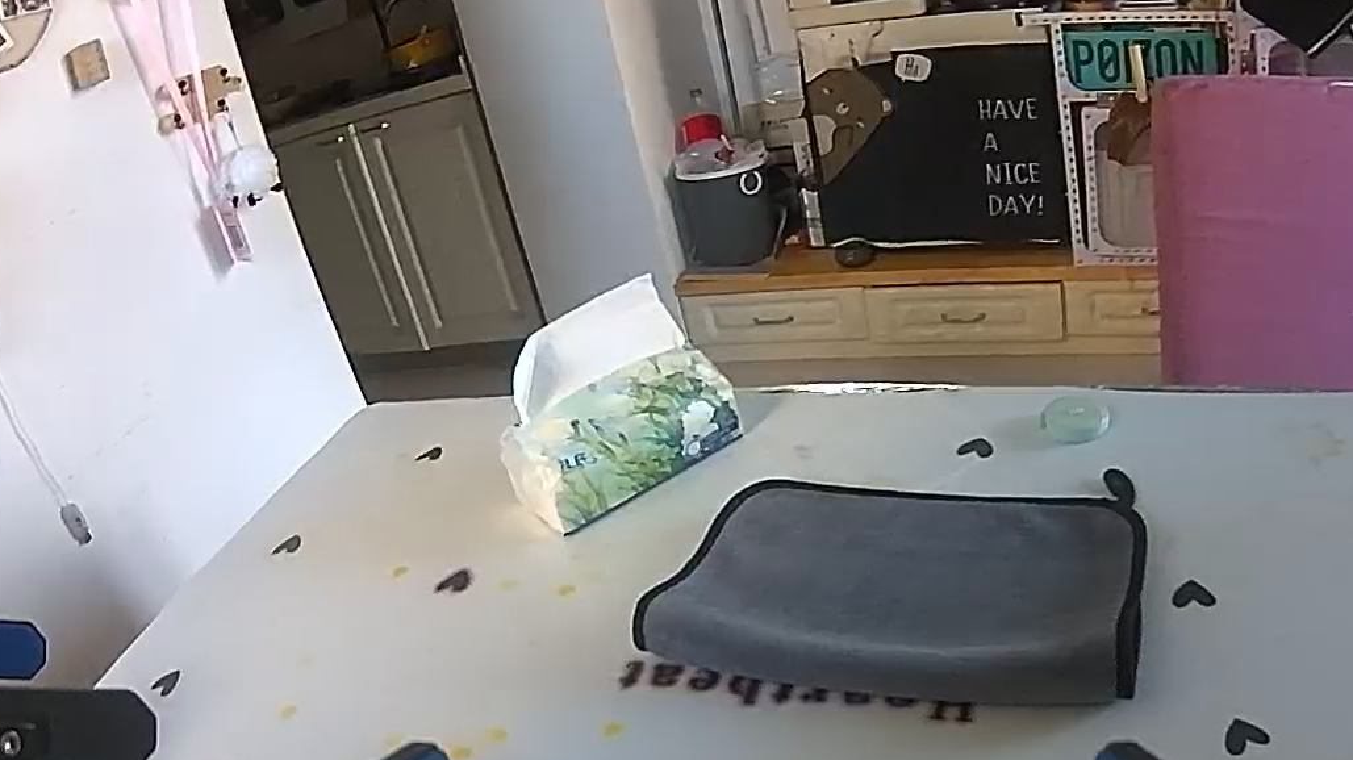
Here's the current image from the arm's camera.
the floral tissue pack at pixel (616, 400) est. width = 17.5 cm
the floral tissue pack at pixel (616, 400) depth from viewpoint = 73.1 cm
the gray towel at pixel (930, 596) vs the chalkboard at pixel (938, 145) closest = the gray towel
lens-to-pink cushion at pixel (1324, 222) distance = 164.0 cm
